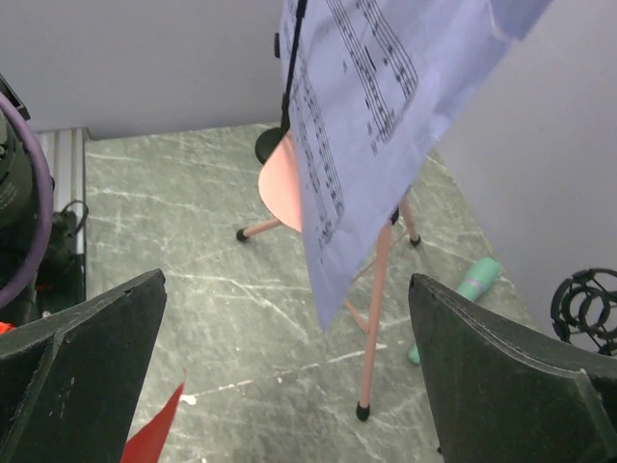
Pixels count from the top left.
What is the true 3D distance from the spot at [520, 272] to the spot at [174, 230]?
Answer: 608 mm
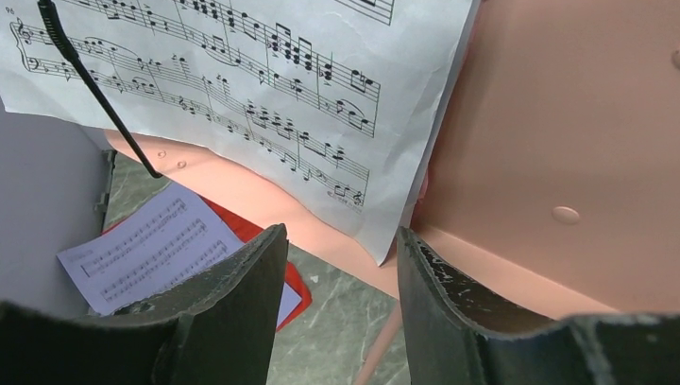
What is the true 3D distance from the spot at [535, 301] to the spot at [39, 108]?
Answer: 246 mm
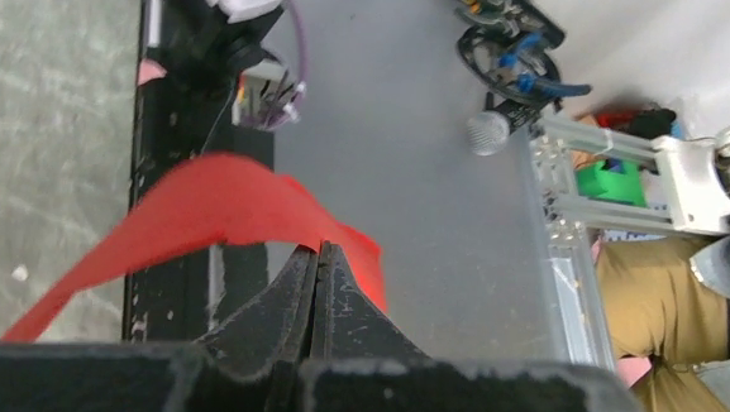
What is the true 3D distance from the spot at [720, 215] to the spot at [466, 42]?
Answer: 495 mm
